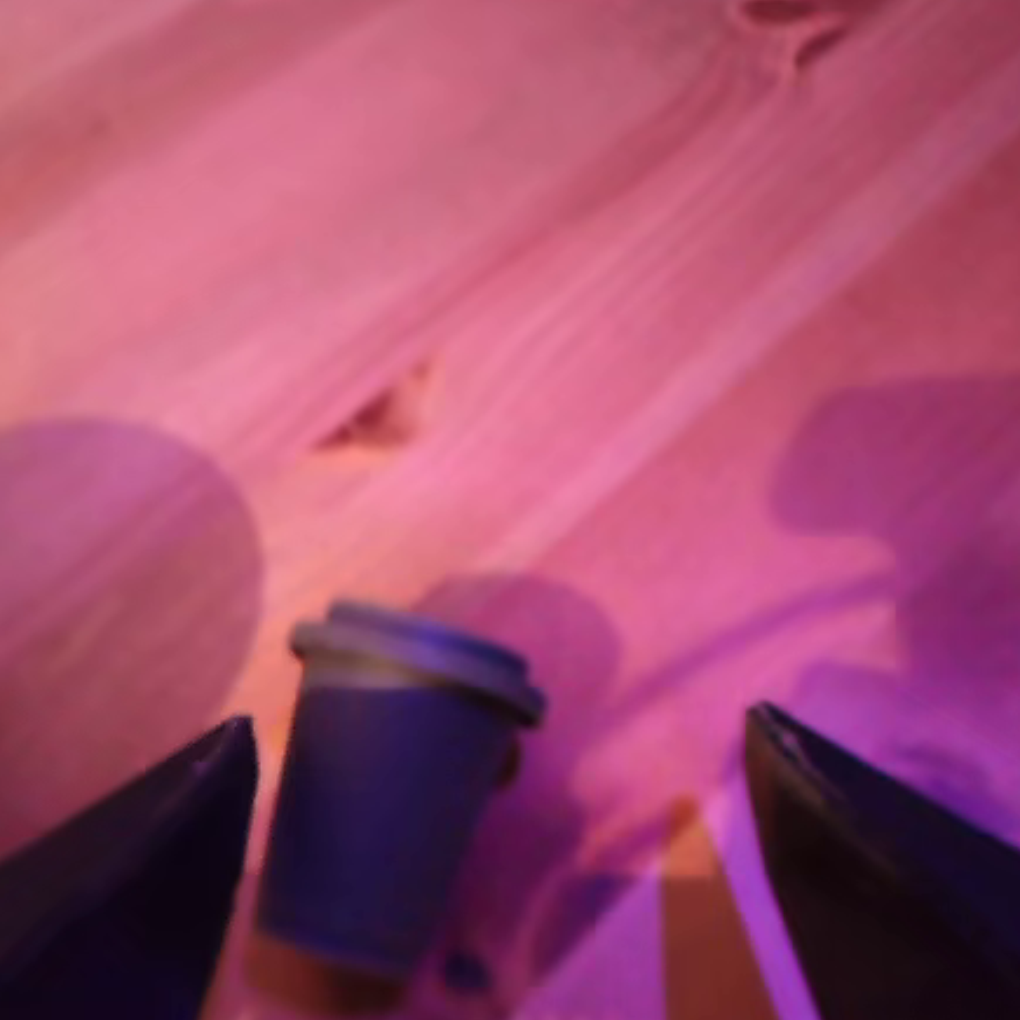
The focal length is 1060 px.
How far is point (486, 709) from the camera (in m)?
0.133
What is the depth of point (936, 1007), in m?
0.083
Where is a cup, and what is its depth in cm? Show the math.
Pixel: (411, 709)
Opposite edges: (309, 953), (438, 623)
Span in pixels = √((438 − 309)² + (953 − 623)²) = 354 px
Actual span ≈ 4.3 cm
Depth = focal length × actual span / span in pixels = 1060 × 4.3 / 354 = 12.9 cm
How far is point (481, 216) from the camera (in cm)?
22.1
